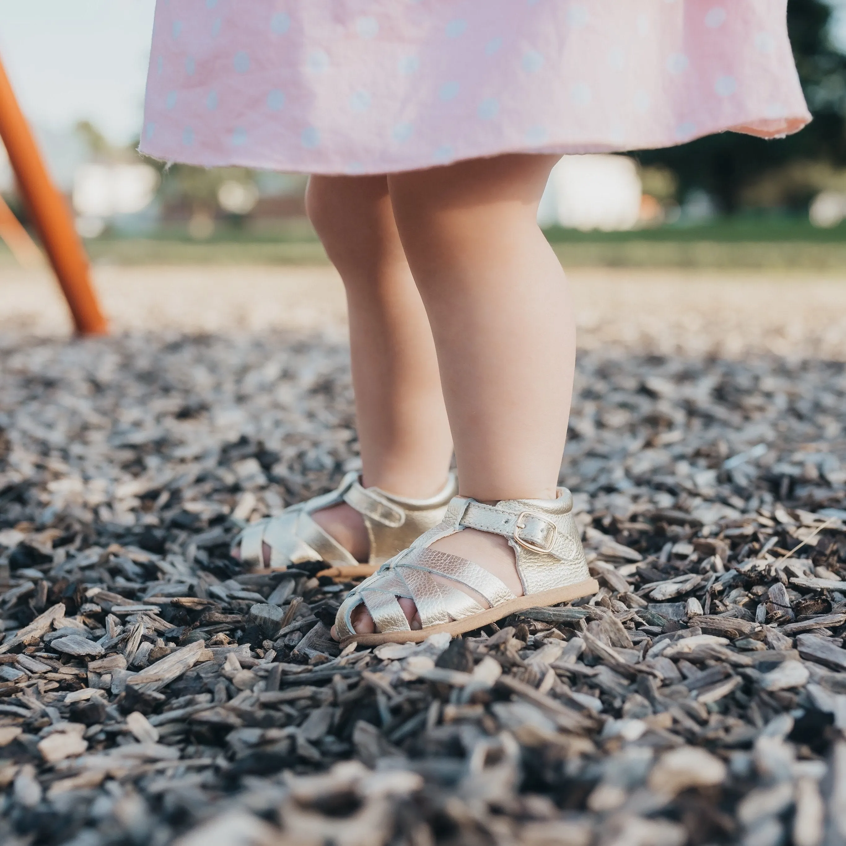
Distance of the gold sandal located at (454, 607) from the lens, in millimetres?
677 millimetres
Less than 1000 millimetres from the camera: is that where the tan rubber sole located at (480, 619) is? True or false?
true
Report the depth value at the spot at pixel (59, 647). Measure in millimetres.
716 millimetres
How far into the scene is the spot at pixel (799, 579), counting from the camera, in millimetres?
766 millimetres
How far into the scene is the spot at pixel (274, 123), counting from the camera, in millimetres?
638 millimetres
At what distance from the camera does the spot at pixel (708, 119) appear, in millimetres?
655 millimetres
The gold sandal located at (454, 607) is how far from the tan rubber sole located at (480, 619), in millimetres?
15 millimetres
